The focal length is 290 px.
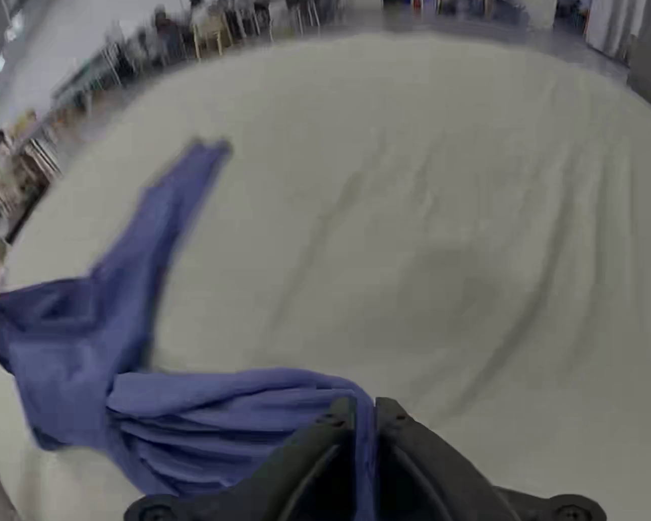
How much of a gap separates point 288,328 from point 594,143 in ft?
1.764

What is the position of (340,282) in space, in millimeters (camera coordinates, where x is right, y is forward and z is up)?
(13, 258, -19)

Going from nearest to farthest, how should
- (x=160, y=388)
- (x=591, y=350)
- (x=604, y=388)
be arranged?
(x=604, y=388) → (x=591, y=350) → (x=160, y=388)

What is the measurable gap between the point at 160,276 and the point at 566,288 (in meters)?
0.444

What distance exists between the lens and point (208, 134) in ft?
1.798

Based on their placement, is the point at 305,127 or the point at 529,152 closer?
the point at 529,152

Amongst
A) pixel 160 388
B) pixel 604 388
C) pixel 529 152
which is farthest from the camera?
pixel 529 152

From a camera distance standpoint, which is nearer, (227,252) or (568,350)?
(568,350)

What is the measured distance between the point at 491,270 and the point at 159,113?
1.120 meters

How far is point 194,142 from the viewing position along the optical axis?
541 millimetres

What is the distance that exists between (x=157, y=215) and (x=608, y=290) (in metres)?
0.577

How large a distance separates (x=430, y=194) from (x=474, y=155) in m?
0.104

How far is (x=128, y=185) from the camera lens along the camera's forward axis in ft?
1.746

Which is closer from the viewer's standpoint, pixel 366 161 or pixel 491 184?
pixel 491 184

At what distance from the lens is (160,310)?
0.294 meters

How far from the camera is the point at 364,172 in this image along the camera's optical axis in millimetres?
342

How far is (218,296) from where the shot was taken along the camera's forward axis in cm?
28.3

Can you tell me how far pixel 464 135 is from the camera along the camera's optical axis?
35.4 centimetres

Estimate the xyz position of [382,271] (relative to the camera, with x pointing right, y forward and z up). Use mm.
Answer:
(51, 253, -10)

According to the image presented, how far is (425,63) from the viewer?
0.576 m

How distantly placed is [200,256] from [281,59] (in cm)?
85.2

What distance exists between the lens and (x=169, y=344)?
0.265m

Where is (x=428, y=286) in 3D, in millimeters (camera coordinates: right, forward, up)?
(88, 234, -21)
